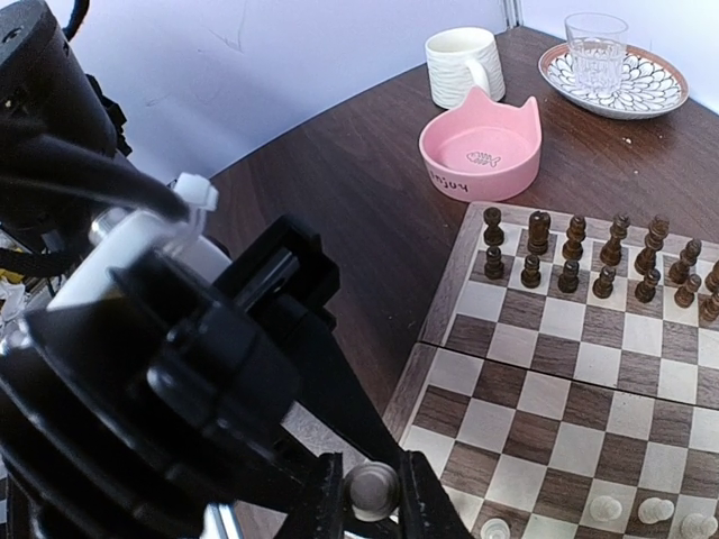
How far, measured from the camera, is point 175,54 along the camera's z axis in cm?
46.1

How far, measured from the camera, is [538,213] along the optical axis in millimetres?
253

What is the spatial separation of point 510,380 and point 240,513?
227 mm

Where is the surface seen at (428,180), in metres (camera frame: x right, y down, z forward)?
(0.068, -0.092, 0.399)

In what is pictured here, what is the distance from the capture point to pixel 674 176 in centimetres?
30.0

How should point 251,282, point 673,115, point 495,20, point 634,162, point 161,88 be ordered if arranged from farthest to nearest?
point 495,20 → point 161,88 → point 673,115 → point 634,162 → point 251,282

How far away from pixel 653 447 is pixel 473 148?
334mm

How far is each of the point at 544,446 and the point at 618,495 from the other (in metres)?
0.059

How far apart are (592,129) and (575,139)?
34 millimetres

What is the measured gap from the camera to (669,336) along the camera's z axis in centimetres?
20.3

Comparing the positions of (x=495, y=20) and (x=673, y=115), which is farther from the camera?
(x=495, y=20)

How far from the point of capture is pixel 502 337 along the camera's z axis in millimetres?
248

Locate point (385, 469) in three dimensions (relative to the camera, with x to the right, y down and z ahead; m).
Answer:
(0.005, 0.051, 0.087)

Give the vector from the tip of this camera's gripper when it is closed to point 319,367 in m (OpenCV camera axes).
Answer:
(-0.014, -0.026, 0.013)

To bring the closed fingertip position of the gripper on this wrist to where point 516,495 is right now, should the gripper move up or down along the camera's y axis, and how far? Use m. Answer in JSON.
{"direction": "down", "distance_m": 0.081}

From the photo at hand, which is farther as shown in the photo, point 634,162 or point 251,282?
point 634,162

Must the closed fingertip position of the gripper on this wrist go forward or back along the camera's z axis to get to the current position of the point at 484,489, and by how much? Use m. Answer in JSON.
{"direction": "forward", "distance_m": 0.102}

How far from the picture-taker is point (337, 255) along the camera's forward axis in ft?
1.227

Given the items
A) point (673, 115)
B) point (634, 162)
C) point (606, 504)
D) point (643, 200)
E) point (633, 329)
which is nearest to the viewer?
point (606, 504)

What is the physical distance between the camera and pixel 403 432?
0.231m

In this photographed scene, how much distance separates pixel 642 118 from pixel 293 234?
436 mm

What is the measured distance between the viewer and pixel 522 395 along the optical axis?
8.66 inches

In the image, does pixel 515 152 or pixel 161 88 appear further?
pixel 161 88

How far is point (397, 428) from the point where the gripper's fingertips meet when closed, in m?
0.152

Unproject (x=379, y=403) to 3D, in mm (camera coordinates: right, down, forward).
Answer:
(11, 103, 273)

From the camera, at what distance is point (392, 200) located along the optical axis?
1.302 feet

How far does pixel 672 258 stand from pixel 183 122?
2.141ft
